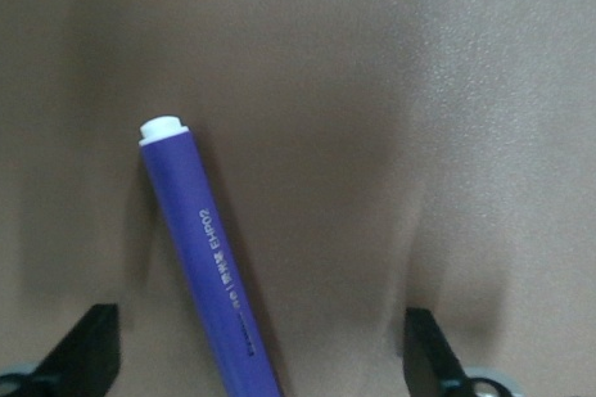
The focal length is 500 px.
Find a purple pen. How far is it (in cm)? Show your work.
Location: (168, 145)
Endpoints: (190, 287), (237, 271)
Span in pixels = √((237 - 190)² + (287 - 271)²) = 50 px
Actual span ≈ 1.5 cm
Depth = focal length · actual span / span in pixels = 500 · 1.5 / 50 = 15.0 cm
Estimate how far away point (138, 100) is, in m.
0.15
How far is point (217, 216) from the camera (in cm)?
14.8
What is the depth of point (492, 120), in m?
0.14
